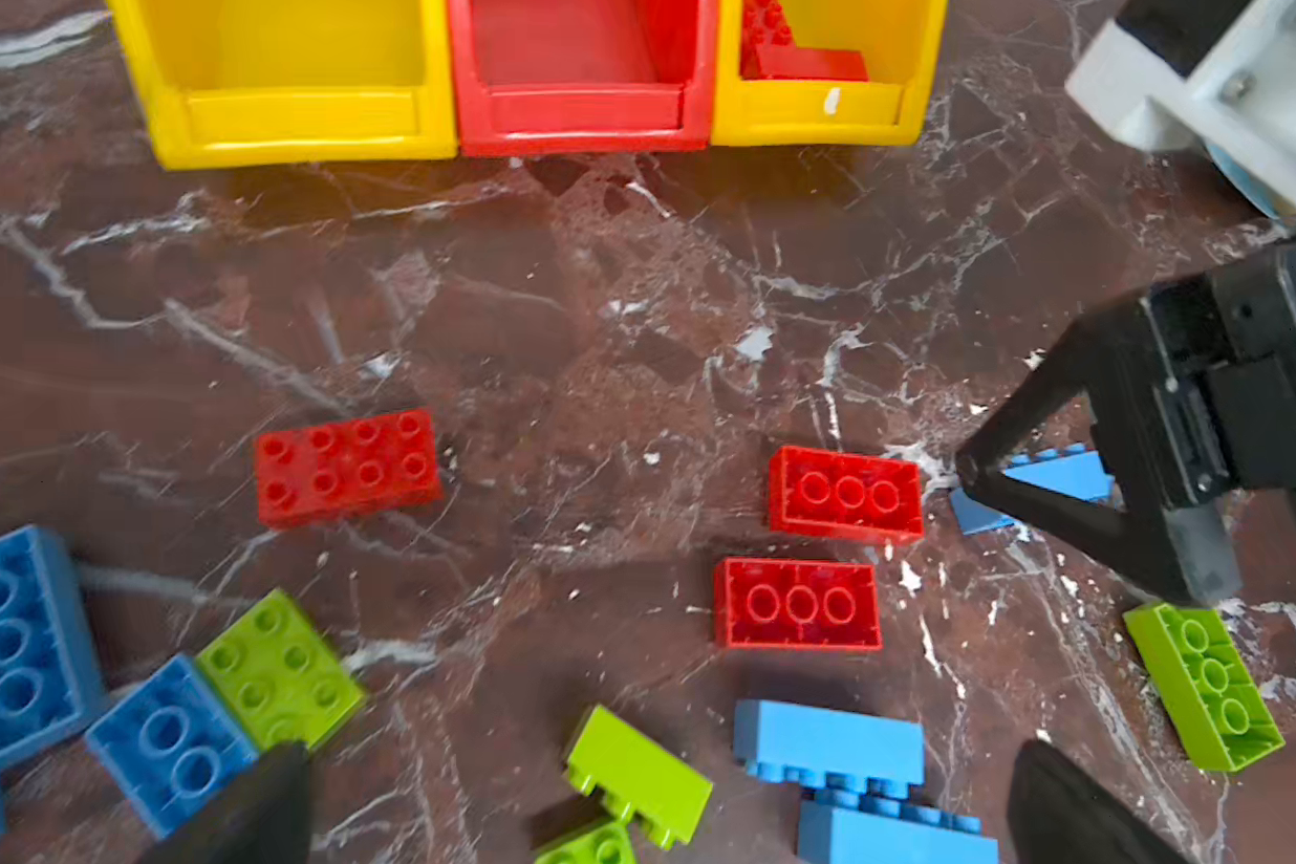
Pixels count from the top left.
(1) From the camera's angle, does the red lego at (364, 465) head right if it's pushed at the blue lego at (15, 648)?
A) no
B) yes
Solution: A) no
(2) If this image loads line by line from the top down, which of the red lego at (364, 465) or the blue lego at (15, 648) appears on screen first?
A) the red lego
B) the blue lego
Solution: A) the red lego
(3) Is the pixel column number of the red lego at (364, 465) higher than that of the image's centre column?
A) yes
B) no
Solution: B) no
